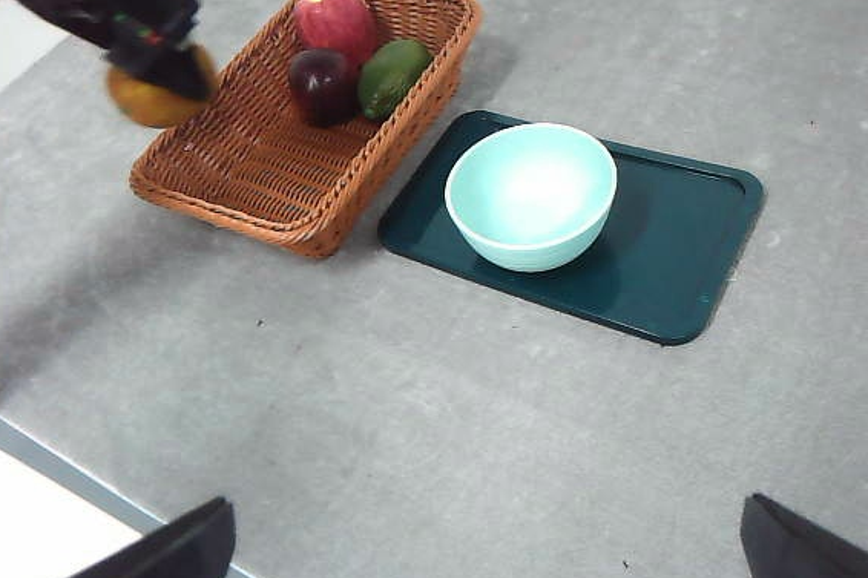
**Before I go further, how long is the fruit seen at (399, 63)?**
7.4 centimeters

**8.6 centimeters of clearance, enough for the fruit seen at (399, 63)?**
yes

